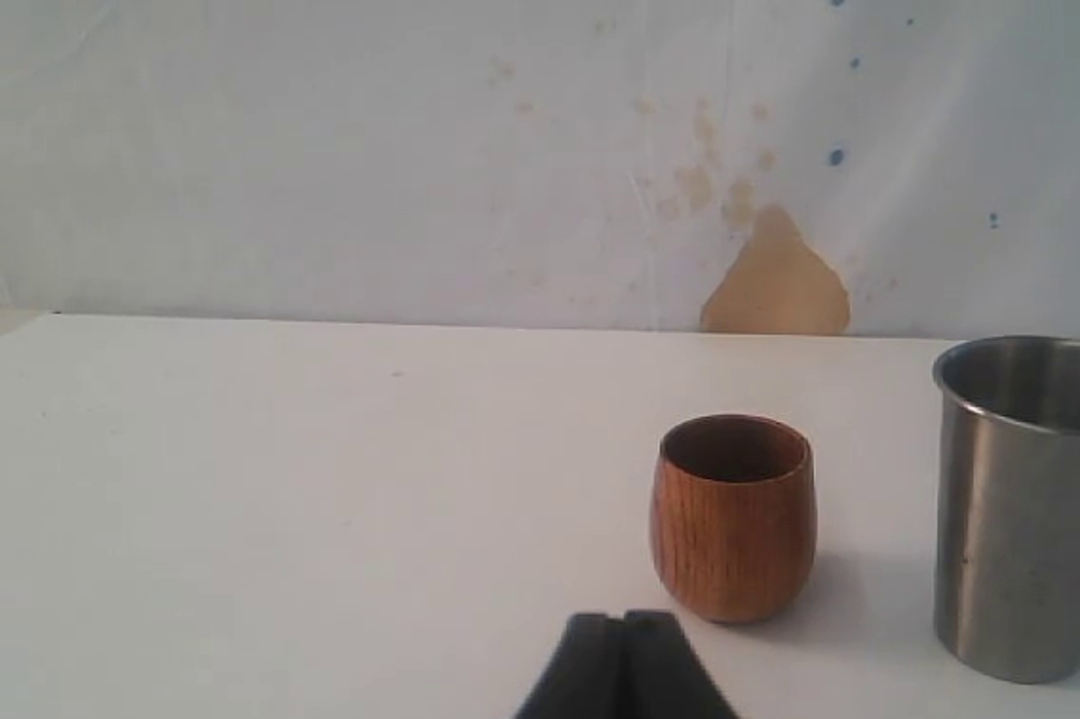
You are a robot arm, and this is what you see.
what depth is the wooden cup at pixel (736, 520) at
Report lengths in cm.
The camera is 39.5 cm from the wooden cup at pixel (736, 520).
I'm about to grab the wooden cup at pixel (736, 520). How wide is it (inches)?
2.8 in, roughly.
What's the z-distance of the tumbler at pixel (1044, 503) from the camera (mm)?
About 345 mm.
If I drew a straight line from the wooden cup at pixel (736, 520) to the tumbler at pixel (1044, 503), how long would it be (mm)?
It comes to 117 mm.
